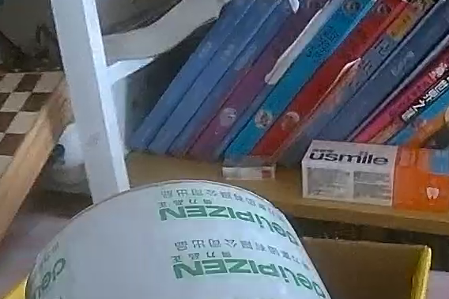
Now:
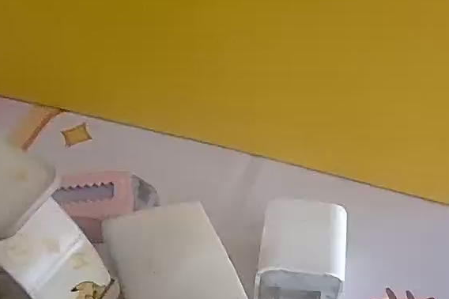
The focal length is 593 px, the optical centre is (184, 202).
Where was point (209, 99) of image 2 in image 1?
out of view
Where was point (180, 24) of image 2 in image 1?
out of view
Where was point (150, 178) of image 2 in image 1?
out of view
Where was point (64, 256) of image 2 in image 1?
out of view
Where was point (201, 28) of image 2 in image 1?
out of view
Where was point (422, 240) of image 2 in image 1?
out of view
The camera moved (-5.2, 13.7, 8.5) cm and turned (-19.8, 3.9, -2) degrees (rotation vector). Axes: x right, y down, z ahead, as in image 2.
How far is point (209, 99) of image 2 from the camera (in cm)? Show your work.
Same point in image 1: out of view, so can't triangulate
Depth by eye ~ 22.1 cm
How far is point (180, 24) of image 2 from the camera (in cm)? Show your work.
Same point in image 1: out of view, so can't triangulate
Depth by eye ~ 20.0 cm
